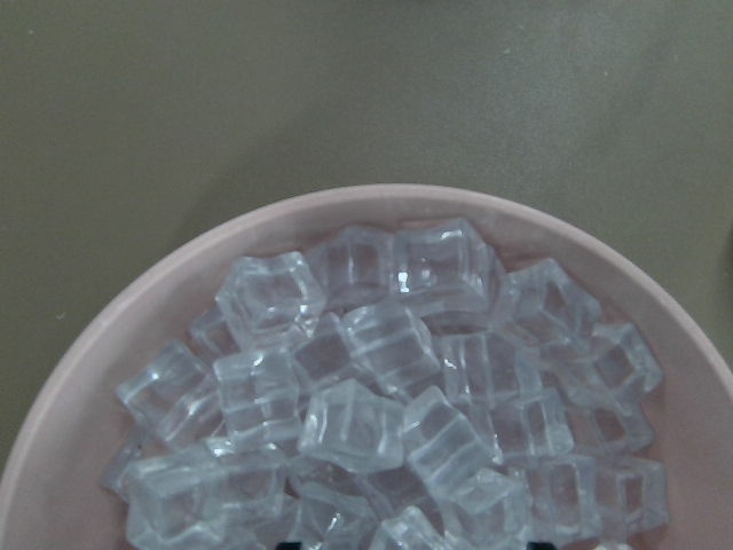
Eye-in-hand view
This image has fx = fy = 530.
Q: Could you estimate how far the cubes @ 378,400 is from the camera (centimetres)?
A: 16.3 cm
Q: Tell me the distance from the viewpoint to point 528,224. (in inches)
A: 5.9 in
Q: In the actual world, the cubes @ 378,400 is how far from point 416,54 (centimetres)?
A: 15.7 cm
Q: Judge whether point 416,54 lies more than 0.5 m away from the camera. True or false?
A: false
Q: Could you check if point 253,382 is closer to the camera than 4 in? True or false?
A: false
